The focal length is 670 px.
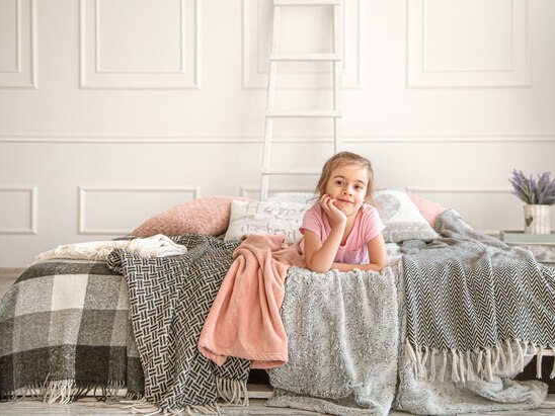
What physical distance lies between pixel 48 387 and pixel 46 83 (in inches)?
93.5

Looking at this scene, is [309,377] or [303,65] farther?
[303,65]

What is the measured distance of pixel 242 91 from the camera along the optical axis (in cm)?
376

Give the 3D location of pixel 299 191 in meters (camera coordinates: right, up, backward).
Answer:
(0.12, 0.09, -3.73)

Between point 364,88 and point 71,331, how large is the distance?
233cm

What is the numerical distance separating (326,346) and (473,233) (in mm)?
1254

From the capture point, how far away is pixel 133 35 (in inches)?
148

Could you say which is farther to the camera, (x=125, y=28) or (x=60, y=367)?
(x=125, y=28)

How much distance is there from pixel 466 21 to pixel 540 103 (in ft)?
1.98

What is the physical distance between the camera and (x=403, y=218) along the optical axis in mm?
2879

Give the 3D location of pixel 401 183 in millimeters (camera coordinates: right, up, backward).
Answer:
(689, 135, -3710)

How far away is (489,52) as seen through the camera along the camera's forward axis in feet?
12.0

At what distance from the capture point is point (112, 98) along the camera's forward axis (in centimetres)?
378

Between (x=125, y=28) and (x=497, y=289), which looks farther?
(x=125, y=28)

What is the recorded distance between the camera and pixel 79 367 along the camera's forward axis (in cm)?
189

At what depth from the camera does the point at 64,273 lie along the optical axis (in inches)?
78.4

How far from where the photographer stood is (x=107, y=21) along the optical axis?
377 centimetres

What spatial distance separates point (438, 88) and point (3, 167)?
97.9 inches

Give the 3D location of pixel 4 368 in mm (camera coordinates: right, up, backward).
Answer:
(-758, -447, -1878)

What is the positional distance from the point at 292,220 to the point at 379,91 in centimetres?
121

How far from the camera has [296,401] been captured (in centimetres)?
180
